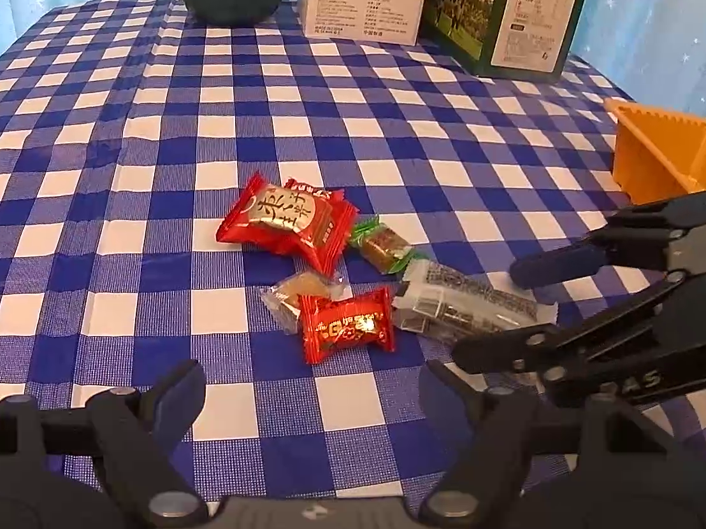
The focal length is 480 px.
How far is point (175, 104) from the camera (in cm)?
36.0
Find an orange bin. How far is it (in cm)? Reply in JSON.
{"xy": [692, 167], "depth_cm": 39.8}
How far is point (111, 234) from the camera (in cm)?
26.0
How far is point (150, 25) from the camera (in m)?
0.494
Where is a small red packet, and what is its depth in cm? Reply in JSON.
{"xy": [359, 319], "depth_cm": 22.0}
